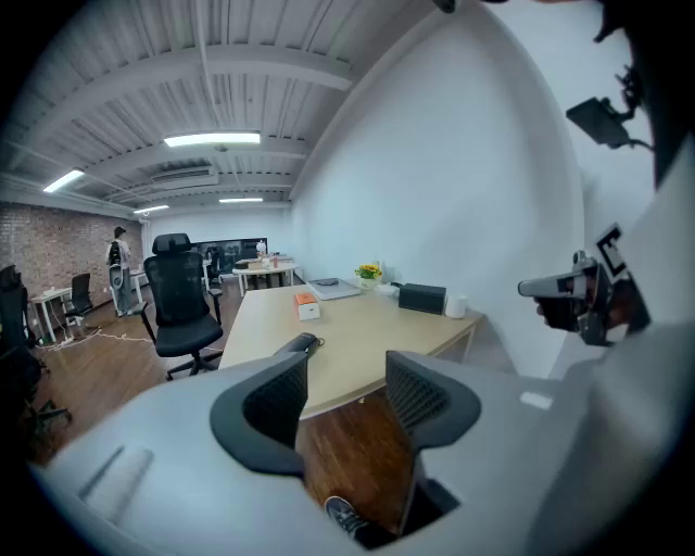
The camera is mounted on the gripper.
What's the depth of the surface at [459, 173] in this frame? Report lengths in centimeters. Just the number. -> 63.7
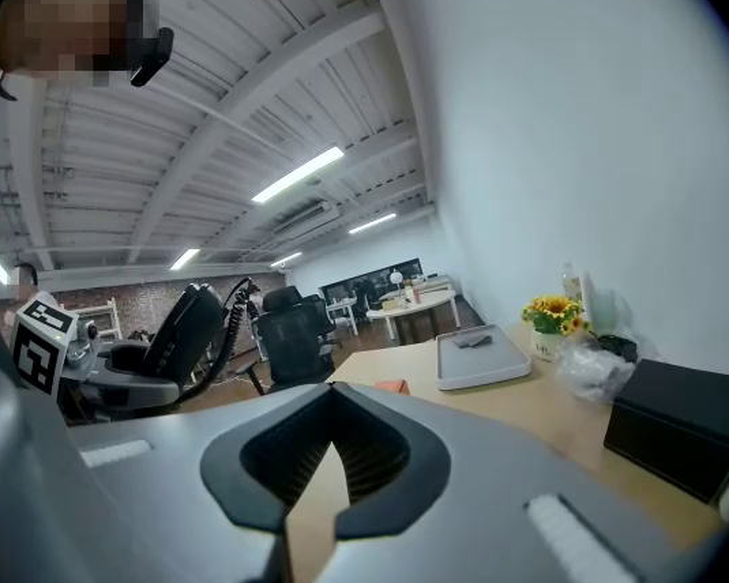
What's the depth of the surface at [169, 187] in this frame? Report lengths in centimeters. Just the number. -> 146.5
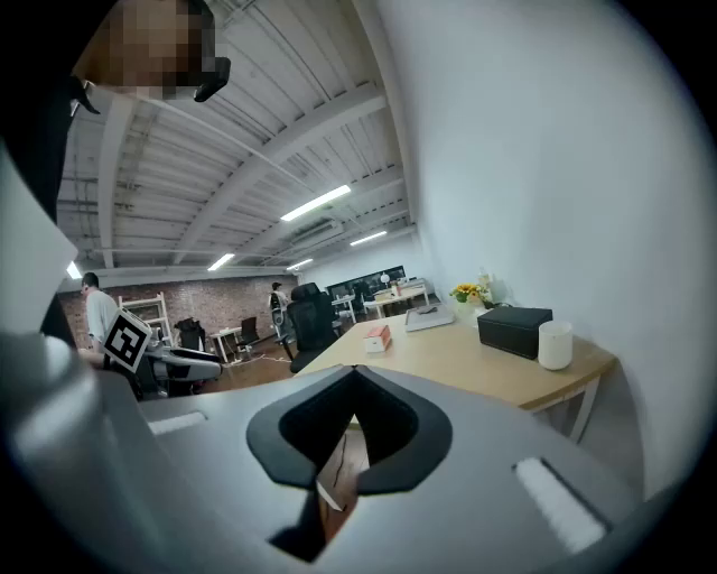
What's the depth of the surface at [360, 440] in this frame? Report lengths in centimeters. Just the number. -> 29.0
